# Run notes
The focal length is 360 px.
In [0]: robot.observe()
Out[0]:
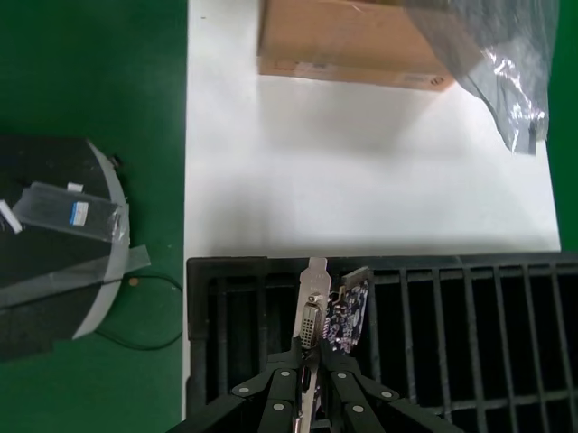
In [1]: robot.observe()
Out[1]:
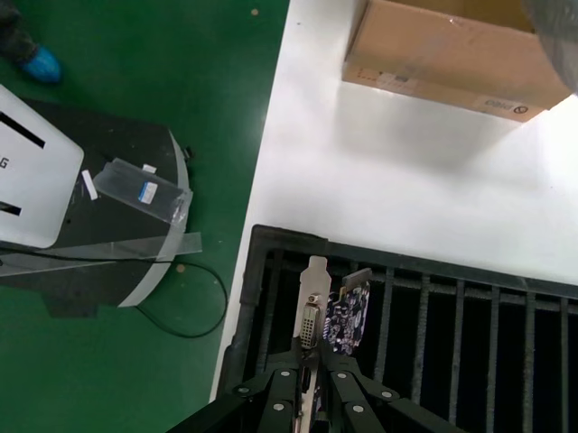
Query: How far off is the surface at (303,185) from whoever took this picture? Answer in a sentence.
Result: The surface at (303,185) sits about 508 millimeters away.
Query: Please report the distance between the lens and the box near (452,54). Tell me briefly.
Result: 445 millimeters, roughly.
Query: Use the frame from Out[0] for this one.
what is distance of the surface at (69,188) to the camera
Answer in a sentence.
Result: The depth is 879 millimeters.
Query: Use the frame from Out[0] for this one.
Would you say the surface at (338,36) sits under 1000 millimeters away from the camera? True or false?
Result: true
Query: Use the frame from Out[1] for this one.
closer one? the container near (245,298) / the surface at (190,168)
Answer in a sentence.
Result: The container near (245,298) is the nearer one.
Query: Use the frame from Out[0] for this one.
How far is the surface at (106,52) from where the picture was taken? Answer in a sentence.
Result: It's 1219 millimeters away.
